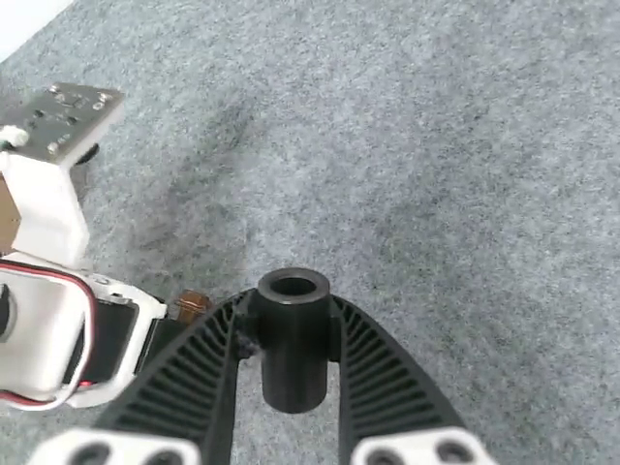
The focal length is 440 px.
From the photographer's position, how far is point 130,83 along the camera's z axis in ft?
1.130

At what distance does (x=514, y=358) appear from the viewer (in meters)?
0.196

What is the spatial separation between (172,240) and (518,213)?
19.8 cm

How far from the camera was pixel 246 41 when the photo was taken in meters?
0.321

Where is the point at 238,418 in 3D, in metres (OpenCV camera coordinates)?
(-0.034, 0.098, 0.225)

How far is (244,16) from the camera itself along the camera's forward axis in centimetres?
33.0

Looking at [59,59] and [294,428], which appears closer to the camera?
[294,428]

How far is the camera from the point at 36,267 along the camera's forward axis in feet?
0.559

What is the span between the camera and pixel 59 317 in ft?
0.559

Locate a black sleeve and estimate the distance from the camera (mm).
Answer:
(293,334), 114 mm

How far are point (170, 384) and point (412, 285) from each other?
0.511ft

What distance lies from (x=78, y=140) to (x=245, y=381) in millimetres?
141

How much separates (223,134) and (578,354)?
23.4 centimetres

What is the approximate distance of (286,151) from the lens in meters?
0.275

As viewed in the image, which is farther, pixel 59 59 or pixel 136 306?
pixel 59 59

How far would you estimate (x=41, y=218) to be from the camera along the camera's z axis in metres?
0.177

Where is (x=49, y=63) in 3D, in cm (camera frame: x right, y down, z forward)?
(-22.5, -14.4, 38.9)

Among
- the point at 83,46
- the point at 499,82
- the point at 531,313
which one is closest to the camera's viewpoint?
the point at 531,313
